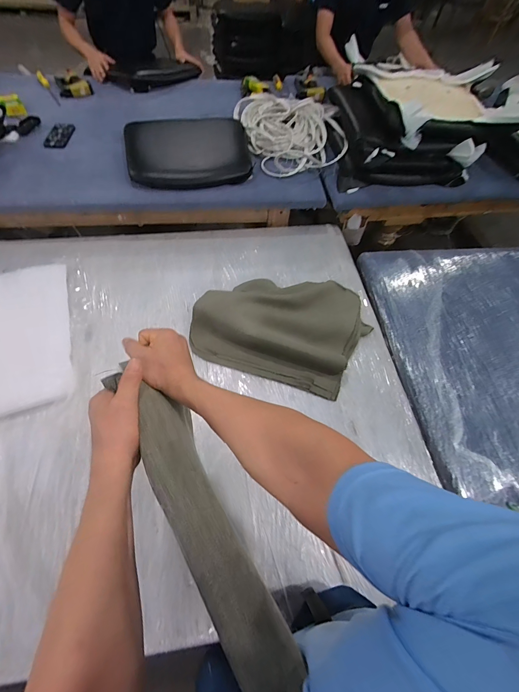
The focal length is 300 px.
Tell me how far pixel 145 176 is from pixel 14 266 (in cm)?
54.9

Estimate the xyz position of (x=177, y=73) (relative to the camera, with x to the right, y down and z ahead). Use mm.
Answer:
(-399, -1322, 1463)

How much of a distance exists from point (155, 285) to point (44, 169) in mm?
628

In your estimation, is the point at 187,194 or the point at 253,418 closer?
the point at 253,418

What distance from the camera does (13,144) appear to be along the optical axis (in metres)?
1.153

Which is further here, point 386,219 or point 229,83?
point 229,83

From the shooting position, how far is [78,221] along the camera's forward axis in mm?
1122

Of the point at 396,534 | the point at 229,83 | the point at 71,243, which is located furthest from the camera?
the point at 229,83

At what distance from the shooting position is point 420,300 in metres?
1.016

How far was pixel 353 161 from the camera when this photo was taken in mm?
1111

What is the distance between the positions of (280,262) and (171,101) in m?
0.983

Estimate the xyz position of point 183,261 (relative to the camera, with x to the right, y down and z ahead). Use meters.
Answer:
(-0.276, -0.306, 1.088)

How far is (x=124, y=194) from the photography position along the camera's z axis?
1.090 m

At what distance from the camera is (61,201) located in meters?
1.060

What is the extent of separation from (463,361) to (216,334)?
2.473ft

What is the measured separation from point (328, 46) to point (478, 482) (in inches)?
77.83

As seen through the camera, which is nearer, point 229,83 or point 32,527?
point 32,527

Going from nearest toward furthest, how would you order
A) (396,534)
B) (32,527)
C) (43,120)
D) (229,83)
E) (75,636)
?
(396,534), (75,636), (32,527), (43,120), (229,83)

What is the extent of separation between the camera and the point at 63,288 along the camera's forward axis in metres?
0.984

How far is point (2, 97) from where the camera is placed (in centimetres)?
123.7

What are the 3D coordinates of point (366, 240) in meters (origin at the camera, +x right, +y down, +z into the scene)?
(0.462, -0.455, 1.306)

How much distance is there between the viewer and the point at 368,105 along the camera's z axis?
1.048 m

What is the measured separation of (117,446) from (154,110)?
1.529 metres
